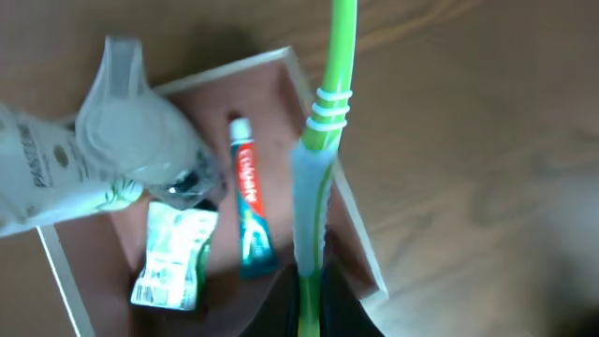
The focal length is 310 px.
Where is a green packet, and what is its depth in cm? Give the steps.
Pixel: (171, 280)
Edges: (146, 252), (205, 263)
Apparent size = √((205 - 146)² + (263 - 252)²) = 60 px
Real size ≈ 4.9 cm
Distance = focal length × real size / apparent size = 310 × 4.9 / 60 = 25.3 cm
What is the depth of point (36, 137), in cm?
14.5
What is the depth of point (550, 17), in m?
0.364
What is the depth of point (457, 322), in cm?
31.8
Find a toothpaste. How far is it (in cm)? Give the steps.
Pixel: (258, 258)
Edges: (247, 120), (259, 274)
Apparent size = √((259 - 247)² + (274 - 120)²) = 154 px
Real size ≈ 14.5 cm
Distance = focal length × real size / apparent size = 310 × 14.5 / 154 = 29.2 cm
